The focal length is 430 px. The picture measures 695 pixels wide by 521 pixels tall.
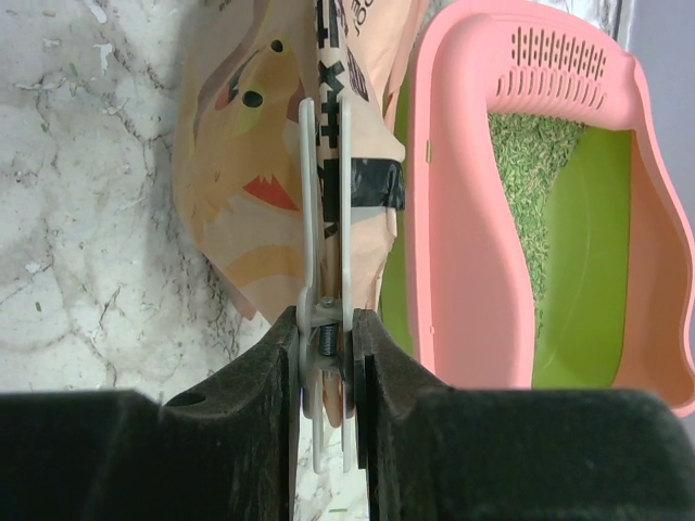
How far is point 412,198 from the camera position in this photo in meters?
0.276

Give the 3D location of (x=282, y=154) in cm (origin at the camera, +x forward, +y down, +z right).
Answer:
(17.0, -4.3, -2.7)

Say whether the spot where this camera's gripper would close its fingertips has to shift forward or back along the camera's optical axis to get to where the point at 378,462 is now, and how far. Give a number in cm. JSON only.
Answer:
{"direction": "back", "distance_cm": 5.9}

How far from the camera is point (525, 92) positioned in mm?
318

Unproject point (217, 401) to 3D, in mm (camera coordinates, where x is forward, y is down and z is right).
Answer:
(72, 24, -22)

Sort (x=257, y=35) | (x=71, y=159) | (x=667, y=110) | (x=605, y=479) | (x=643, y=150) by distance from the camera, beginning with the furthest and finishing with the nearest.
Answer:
(x=667, y=110) → (x=643, y=150) → (x=71, y=159) → (x=257, y=35) → (x=605, y=479)

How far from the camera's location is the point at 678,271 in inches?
14.70

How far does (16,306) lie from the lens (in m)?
0.238

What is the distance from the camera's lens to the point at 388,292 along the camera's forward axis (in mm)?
346

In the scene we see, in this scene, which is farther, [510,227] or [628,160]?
[628,160]

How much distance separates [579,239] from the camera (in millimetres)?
460

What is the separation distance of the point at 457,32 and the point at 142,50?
0.197 meters

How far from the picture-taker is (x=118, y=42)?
25.2cm

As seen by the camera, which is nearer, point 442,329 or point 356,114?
point 356,114

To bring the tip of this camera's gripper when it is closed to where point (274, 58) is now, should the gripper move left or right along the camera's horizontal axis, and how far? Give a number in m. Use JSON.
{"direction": "left", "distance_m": 0.024}

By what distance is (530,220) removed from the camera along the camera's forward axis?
45.7 centimetres

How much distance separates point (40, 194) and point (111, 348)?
9.9 centimetres

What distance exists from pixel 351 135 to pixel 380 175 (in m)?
0.017

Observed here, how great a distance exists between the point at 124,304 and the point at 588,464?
28.3cm

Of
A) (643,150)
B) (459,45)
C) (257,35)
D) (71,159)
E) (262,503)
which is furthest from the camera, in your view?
(643,150)

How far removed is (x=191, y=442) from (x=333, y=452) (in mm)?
345

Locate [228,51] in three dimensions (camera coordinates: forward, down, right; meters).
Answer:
(0.204, -0.102, -0.058)

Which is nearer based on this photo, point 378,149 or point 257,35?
point 378,149

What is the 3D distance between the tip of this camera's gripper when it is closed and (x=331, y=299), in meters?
0.012

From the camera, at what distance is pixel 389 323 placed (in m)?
0.349

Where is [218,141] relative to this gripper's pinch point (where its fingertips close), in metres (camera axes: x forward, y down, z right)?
(0.040, -0.072, -0.051)

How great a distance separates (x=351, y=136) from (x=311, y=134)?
0.015 metres
